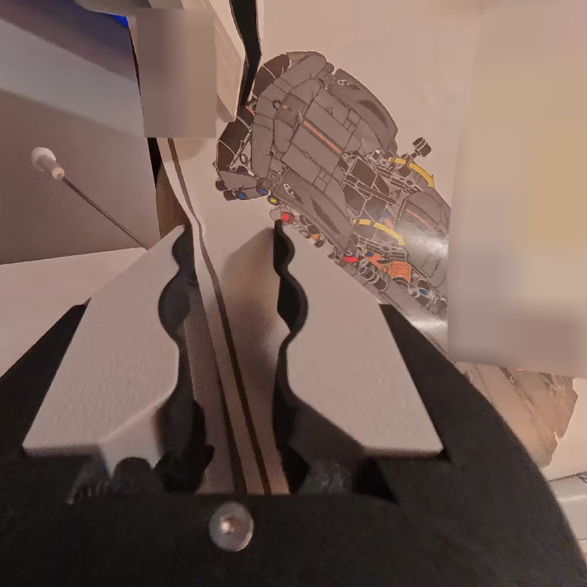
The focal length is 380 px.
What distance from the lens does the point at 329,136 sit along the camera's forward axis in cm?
15.6

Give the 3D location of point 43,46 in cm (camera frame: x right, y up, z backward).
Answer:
(-19.4, 19.2, -25.3)

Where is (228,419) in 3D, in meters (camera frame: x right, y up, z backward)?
(-0.025, -0.046, -0.142)

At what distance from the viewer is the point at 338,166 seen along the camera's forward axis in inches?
6.10

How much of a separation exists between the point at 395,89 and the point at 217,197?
9.1 centimetres

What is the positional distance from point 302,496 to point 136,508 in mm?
23

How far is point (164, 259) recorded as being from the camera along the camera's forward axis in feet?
0.341

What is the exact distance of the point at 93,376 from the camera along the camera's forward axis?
70 mm

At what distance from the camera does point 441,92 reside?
0.554ft

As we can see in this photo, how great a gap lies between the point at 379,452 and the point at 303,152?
0.119m

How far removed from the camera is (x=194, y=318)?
14.3cm

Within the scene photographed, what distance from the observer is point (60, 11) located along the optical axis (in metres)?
0.264

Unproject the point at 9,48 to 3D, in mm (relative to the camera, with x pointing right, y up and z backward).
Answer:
(-206, 178, -232)

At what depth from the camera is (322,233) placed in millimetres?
149

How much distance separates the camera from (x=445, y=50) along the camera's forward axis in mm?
170

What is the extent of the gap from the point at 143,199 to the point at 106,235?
5.5 cm

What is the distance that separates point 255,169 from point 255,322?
0.060 metres
